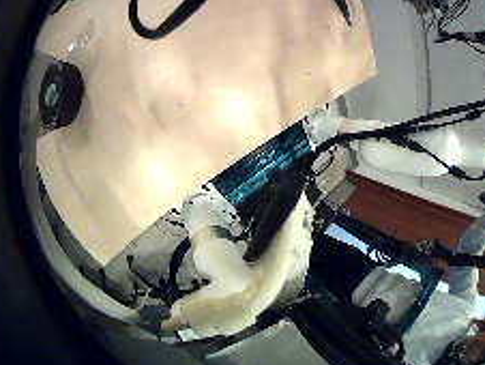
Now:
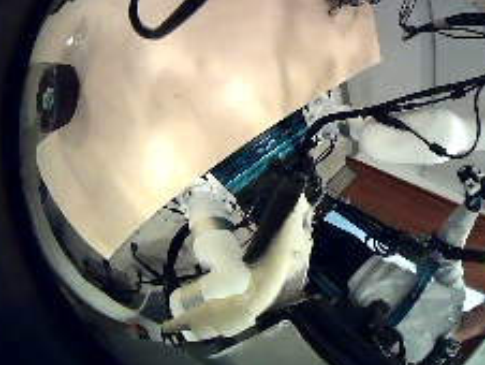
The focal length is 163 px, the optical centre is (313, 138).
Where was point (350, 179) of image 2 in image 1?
[350, 192]
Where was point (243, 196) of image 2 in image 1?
[244, 208]
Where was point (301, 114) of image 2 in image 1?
[301, 126]
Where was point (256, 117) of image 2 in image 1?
[257, 127]
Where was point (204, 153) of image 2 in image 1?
[205, 162]
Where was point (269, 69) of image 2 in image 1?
[270, 81]
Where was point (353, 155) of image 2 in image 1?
[352, 168]
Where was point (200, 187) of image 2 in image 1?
[201, 197]
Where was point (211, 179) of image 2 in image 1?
[211, 189]
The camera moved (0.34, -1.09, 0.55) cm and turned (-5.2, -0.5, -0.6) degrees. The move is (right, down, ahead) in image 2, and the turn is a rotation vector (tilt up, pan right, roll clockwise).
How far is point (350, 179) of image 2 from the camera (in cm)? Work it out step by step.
Same point in image 1: (350, 192)
Lens distortion: small
Without the rotation = (350, 192) rotated by (5.2, 0.5, 0.6) degrees = (350, 176)
Parallax in y = 176 - 179 = -3 px, too small to triangulate
Estimated depth ≈ 182.2 cm
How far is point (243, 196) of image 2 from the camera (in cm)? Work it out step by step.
Same point in image 1: (244, 208)
Lens distortion: too large to triangulate
Estimated depth ≈ 47.0 cm
